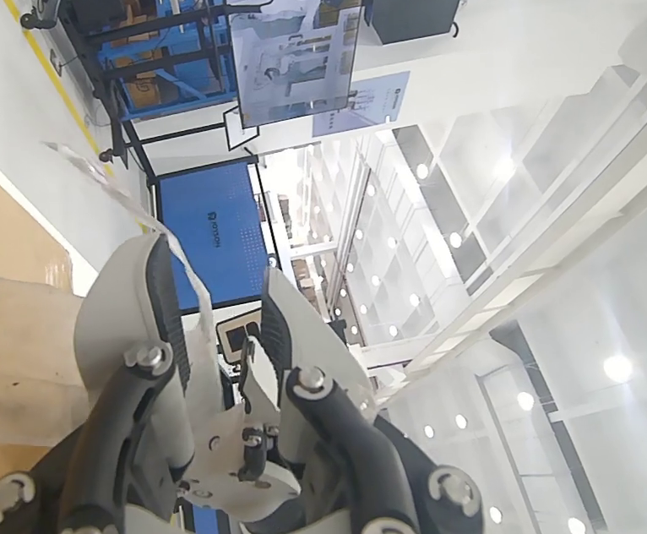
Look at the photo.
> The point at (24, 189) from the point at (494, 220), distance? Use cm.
Around 622cm.
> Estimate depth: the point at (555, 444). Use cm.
Around 695cm.
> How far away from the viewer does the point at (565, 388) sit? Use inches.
Around 279in.
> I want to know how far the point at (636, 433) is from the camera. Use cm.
Around 612cm.
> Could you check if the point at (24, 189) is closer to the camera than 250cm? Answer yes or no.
Yes.
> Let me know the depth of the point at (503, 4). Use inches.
Around 151in.
